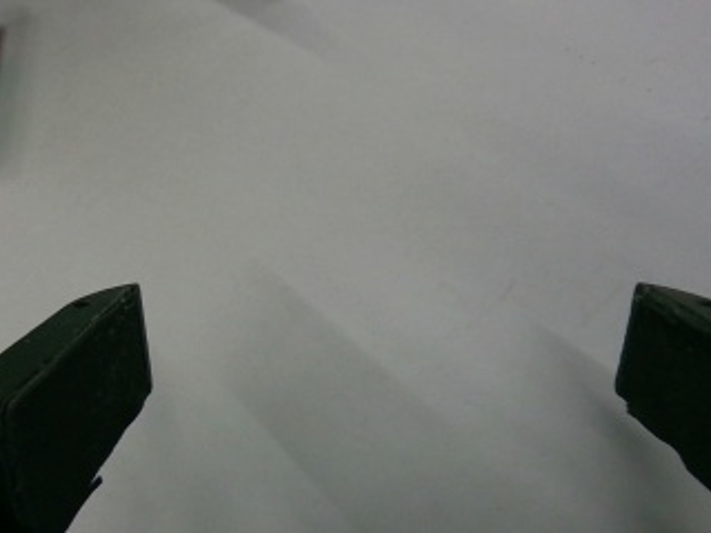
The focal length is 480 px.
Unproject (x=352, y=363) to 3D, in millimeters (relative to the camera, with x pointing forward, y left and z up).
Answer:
(118, 1, -24)

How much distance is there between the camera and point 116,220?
147mm

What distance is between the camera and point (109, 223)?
14.7 cm

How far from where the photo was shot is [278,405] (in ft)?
0.376

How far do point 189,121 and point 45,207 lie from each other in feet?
0.180

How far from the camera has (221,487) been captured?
0.350 ft

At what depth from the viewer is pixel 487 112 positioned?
0.501 feet

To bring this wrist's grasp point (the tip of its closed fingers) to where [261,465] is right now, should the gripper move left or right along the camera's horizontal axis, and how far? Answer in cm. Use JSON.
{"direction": "left", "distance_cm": 2.6}

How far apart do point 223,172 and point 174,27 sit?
0.275 ft

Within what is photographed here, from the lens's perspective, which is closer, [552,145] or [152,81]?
[552,145]

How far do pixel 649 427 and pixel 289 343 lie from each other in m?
0.077

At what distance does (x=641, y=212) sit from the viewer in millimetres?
131

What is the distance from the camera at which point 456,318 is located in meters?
0.121

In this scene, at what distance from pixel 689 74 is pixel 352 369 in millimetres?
138

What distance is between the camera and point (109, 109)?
0.564 feet

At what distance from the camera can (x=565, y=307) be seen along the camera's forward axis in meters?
0.120

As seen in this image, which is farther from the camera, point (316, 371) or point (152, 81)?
point (152, 81)

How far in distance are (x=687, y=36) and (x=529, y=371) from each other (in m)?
0.128

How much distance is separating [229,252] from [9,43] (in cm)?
15.9

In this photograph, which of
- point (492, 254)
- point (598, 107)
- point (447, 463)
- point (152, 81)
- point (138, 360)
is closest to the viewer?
point (138, 360)

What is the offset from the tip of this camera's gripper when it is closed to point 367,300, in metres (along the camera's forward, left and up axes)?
(0.013, 0.001, -0.002)

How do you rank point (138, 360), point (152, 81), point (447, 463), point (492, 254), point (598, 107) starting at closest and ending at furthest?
point (138, 360), point (447, 463), point (492, 254), point (598, 107), point (152, 81)

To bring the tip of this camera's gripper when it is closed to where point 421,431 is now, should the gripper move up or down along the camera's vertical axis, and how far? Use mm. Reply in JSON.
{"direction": "down", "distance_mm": 31}

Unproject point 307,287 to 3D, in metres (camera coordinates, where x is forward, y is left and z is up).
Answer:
(0.129, 0.013, -0.006)

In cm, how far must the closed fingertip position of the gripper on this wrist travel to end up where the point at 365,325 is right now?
1.3

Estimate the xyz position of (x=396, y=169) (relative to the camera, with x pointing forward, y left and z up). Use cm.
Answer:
(14.5, -1.2, 2.9)

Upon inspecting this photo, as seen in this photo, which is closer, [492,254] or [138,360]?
[138,360]
